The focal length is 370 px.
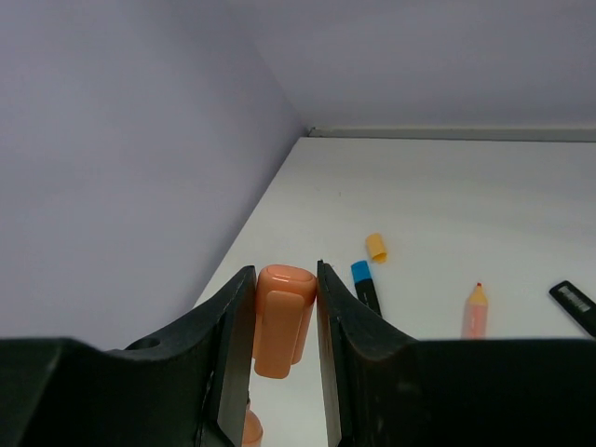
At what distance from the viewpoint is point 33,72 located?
1.528 ft

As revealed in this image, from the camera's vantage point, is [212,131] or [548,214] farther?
[212,131]

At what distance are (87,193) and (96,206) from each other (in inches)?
0.93

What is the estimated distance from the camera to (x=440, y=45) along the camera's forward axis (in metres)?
0.523

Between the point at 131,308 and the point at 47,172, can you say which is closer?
the point at 47,172

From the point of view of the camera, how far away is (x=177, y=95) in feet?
2.015

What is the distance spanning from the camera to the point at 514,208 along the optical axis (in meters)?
0.483

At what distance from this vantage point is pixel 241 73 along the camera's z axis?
2.294 feet

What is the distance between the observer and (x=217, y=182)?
70.3cm

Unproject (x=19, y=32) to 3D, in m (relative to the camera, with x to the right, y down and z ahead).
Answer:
(-0.346, -0.239, 0.450)

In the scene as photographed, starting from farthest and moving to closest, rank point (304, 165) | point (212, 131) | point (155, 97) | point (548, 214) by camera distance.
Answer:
point (304, 165) > point (212, 131) > point (155, 97) > point (548, 214)

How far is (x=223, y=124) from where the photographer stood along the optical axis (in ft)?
2.267

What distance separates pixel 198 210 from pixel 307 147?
267 mm

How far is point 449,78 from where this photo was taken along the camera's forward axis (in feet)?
1.836

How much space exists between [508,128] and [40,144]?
2.245 feet

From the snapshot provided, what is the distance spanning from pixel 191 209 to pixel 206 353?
634 millimetres

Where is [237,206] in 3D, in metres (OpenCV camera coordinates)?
(-0.126, -0.040, 0.749)
